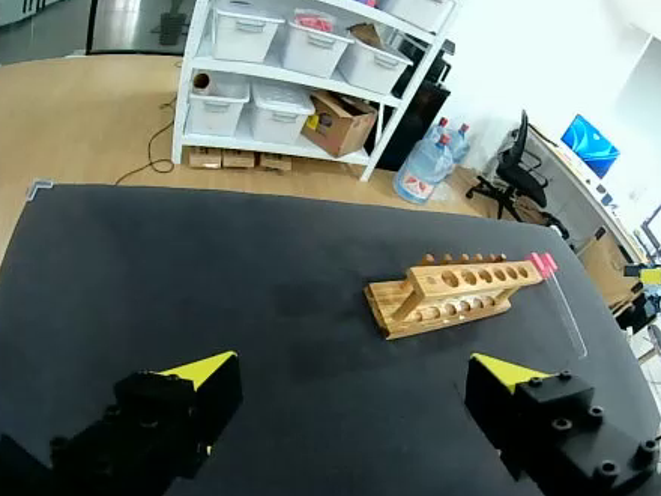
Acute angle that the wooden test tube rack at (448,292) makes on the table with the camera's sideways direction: 15°
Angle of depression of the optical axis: 44°
